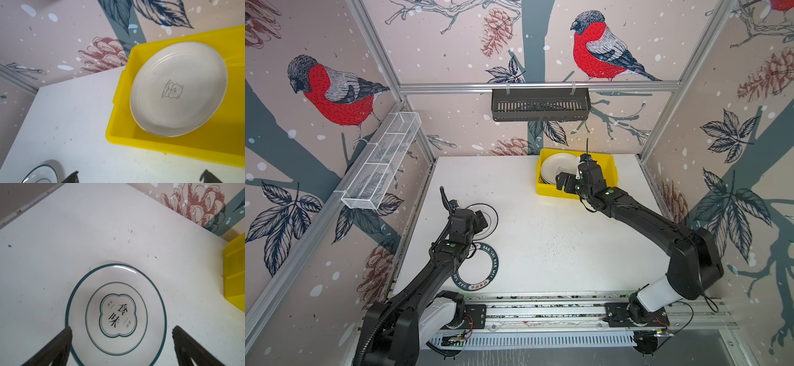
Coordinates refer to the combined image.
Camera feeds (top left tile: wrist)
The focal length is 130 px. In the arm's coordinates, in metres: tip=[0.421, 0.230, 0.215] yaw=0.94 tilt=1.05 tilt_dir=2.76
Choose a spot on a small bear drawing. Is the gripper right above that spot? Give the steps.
Small bear drawing: pixel (177, 88)
Spot straight below the gripper: (178, 182)
Gap right in the image ≈ 0.034 m
Gap up in the image ≈ 0.161 m
Image right, in the arm's axes = (cos(yaw), sin(yaw)) = (cos(0.94), sin(0.94)) = (0.590, 0.808)
Image up, in the arm's axes = (-sin(yaw), cos(yaw)) = (-0.808, 0.590)
Move = gap right × image right + gap up × image up = 0.034 × (0.590, 0.808) + 0.161 × (-0.808, 0.590) = (-0.110, 0.122) m
Goal = tip + move = (0.421, 0.230) + (-0.110, 0.122) = (0.311, 0.352) m
Distance to move = √((-0.110)² + 0.122²) = 0.164 m
Lined up (within 0.02 m)? 0.164 ≥ 0.02, so no
